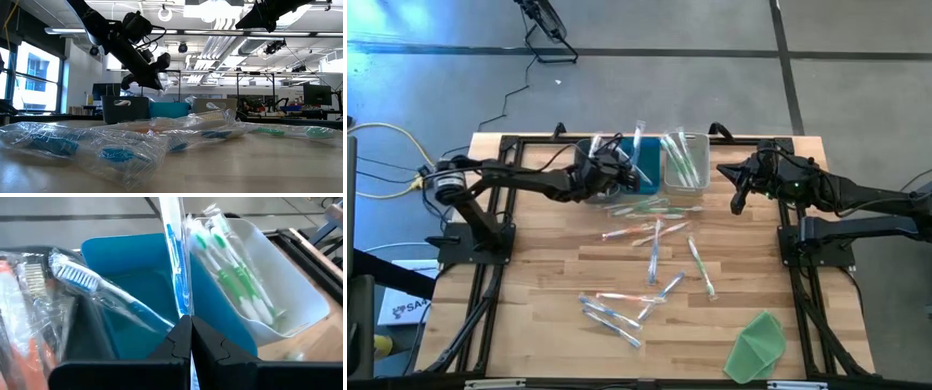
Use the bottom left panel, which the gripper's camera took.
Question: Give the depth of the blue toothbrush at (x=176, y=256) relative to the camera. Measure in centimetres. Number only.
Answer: 11.8

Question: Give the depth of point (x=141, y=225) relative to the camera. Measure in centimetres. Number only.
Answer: 176.0

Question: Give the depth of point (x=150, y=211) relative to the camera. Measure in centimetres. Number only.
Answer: 195.5

